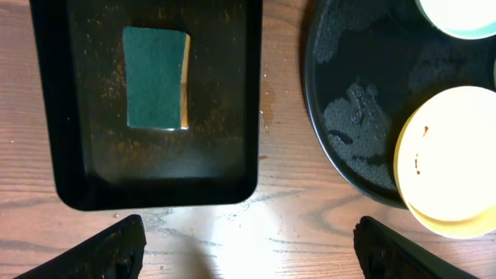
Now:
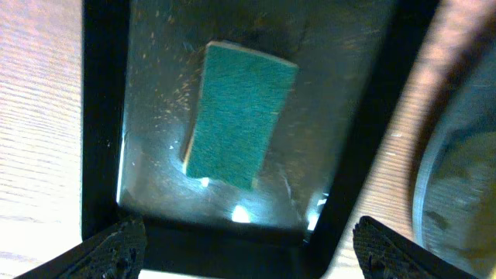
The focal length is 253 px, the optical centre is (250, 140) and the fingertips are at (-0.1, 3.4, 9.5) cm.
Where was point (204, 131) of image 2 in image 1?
[135, 89]
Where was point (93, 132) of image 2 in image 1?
[55, 113]
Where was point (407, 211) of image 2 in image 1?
[313, 134]
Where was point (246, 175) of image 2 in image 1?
[174, 116]
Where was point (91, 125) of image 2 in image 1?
[53, 109]
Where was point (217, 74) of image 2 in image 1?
[133, 46]
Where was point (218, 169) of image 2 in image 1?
[153, 118]
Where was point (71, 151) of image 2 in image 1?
[42, 137]
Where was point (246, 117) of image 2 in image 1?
[162, 75]
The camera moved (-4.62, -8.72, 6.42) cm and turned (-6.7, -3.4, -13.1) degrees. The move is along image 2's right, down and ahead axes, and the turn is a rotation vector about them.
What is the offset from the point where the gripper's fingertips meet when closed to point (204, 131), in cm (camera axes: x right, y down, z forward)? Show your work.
In image 1: (135, 89)
Lens distortion: small
Corrected for the turn = (135, 89) rotated by (6.7, 3.4, 13.1) degrees = (167, 35)
Shift in y = 35 - 131 = -96 px
Pixels from centre = 35 - 140 = -105 px
Depth = (focal length * move down - pixels from centre * move ahead) / shift = (253 * (-8.72) - (-105) * 6.42) / (-96) = (-2206.16 - (-674.1)) / (-96) = -1532.06 / (-96) = 16.0 cm
Right of the camera = (x - centre x) * depth / focal length = (204 - 250) * 16.0 / 253 = -2.9 cm
Down from the camera = (y - centre y) * depth / focal length = (131 - 140) * 16.0 / 253 = -0.6 cm
From the fingertips = (right, down, depth) - fingertips = (-2.9, -0.6, 16.0) - (-0.1, 3.4, 9.5) = (-2.8, -4.0, 6.5) cm
Would closing now pinch that exact spot? no
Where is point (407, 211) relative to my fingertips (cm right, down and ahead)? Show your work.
In image 1: (313, 134)
Lens distortion: small
Corrected for the turn = (313, 134) rotated by (6.7, 3.4, 13.1) degrees = (333, 121)
Shift in y = 121 - 211 = -90 px
Pixels from centre = 121 - 140 = -19 px
Depth = (focal length * move down - pixels from centre * move ahead) / shift = (253 * (-8.72) - (-19) * 6.42) / (-90) = (-2206.16 - (-121.98)) / (-90) = -2084.18 / (-90) = 23.2 cm
Right of the camera ~ 14.6 cm
Down from the camera ~ 6.6 cm
From the fingertips = (right, down, depth) - fingertips = (14.6, 6.6, 23.2) - (-0.1, 3.4, 9.5) = (14.7, 3.2, 13.7) cm
Would closing now pinch that exact spot? no
